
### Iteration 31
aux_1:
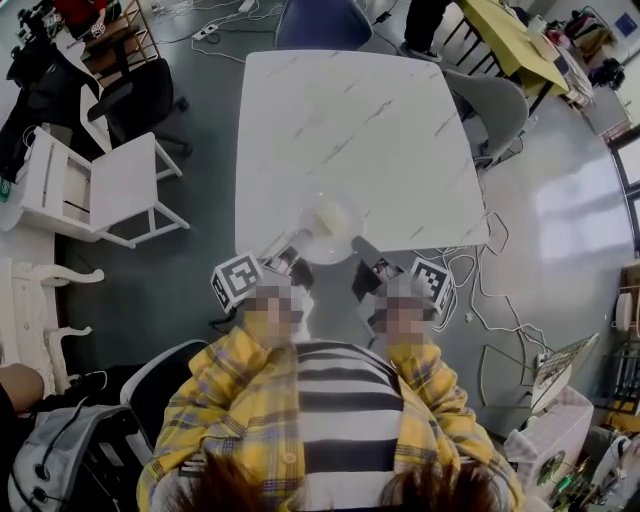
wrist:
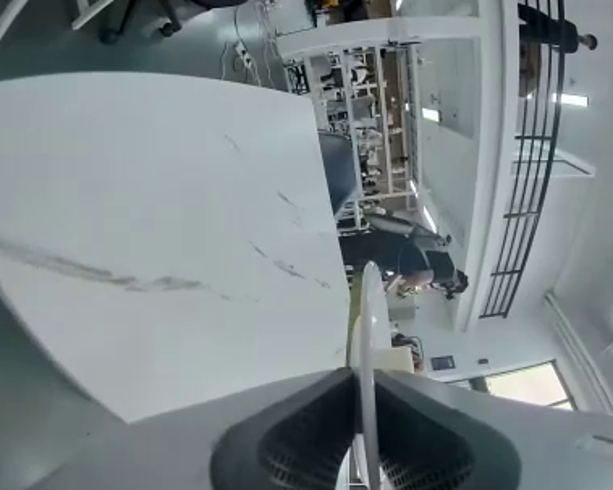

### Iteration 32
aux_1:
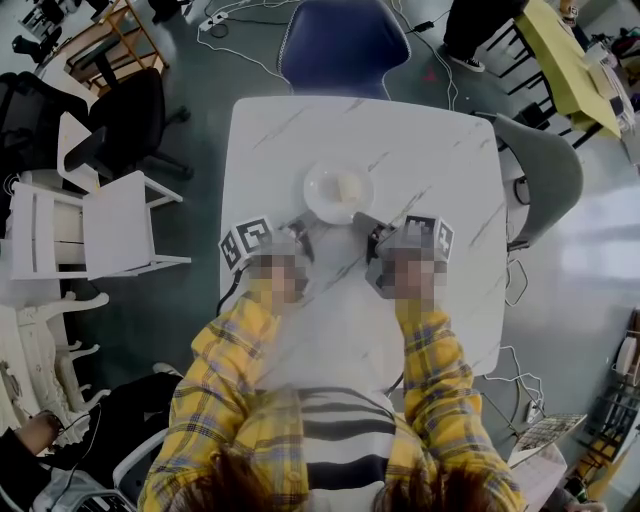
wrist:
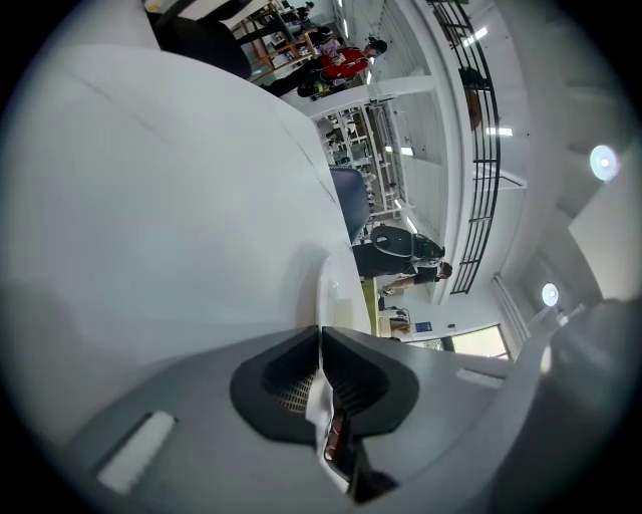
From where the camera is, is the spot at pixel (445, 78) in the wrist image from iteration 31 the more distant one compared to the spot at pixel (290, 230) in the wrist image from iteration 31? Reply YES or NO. YES
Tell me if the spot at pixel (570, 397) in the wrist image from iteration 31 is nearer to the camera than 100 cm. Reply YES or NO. NO
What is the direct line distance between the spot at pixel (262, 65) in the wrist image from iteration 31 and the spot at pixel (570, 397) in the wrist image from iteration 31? 698 cm
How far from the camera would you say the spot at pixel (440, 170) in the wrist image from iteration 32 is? 216 cm
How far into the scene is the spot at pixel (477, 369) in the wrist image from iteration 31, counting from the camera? 358 cm
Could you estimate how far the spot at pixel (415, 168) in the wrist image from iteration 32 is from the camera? 333 cm
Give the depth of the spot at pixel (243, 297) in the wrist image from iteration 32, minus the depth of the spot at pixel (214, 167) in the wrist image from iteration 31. -14 cm
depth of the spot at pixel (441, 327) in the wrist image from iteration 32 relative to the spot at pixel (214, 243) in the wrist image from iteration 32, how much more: 325 cm
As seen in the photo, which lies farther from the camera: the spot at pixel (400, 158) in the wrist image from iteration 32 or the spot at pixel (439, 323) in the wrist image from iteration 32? The spot at pixel (439, 323) in the wrist image from iteration 32
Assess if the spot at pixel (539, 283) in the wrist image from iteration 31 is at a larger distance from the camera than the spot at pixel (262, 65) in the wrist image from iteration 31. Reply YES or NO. YES
